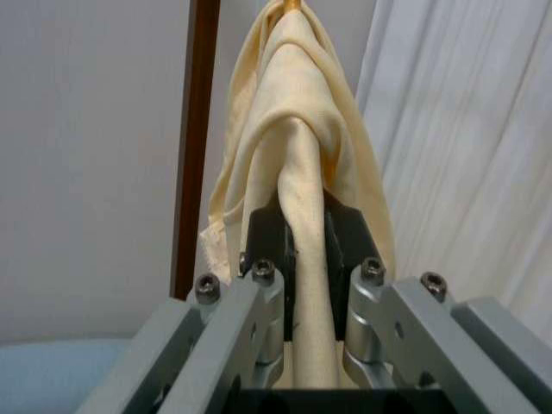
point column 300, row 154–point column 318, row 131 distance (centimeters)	1.2
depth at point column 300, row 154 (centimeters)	12.3
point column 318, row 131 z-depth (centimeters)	12.7
